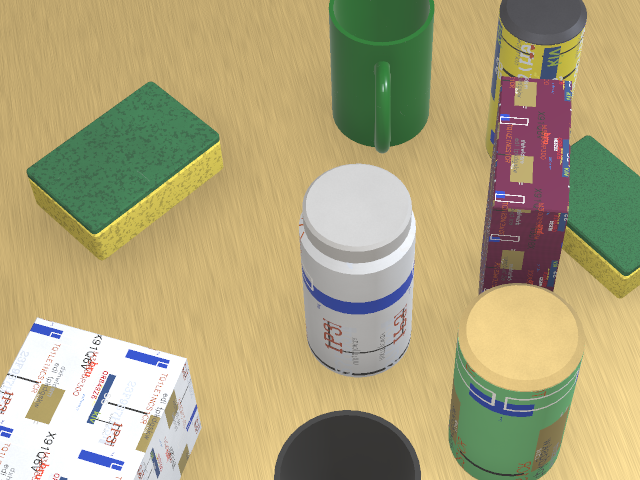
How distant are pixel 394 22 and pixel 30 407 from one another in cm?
37.1

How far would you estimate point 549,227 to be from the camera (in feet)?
2.346

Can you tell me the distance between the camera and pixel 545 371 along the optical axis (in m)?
0.705

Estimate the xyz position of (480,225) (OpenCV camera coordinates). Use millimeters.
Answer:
(106, -10, 909)

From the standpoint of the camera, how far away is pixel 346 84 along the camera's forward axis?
91.1 centimetres

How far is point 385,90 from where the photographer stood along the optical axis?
2.846 feet

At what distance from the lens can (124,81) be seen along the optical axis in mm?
992

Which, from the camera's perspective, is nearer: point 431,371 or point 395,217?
point 395,217

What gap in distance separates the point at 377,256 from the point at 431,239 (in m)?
0.168

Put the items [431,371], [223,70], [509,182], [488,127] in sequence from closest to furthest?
[509,182]
[431,371]
[488,127]
[223,70]

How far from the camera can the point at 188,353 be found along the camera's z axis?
85.9 cm

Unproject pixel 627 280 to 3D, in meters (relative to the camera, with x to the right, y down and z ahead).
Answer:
(0.190, 0.025, 0.855)

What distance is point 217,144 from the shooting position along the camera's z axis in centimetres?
91.9

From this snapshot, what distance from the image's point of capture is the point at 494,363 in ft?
2.325

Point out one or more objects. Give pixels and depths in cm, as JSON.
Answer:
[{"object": "mug", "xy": [381, 69], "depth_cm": 87.3}, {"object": "can", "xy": [513, 381], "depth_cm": 70.3}]

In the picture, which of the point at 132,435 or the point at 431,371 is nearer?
the point at 132,435

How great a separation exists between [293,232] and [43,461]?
10.02 inches

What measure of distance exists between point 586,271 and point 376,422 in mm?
229
